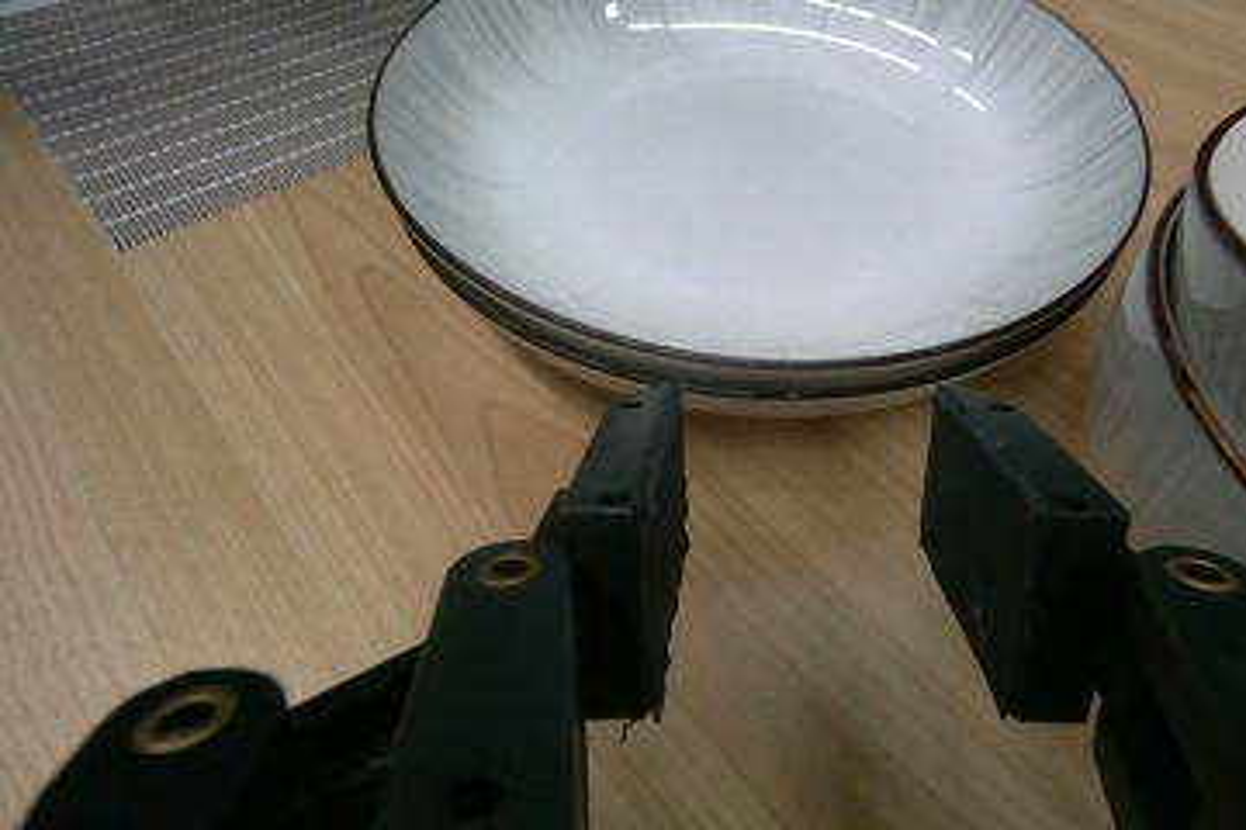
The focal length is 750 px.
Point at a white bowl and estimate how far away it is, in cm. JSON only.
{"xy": [787, 198], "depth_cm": 20.5}
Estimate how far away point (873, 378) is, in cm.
13.2
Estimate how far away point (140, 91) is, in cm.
23.8
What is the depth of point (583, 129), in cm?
20.9
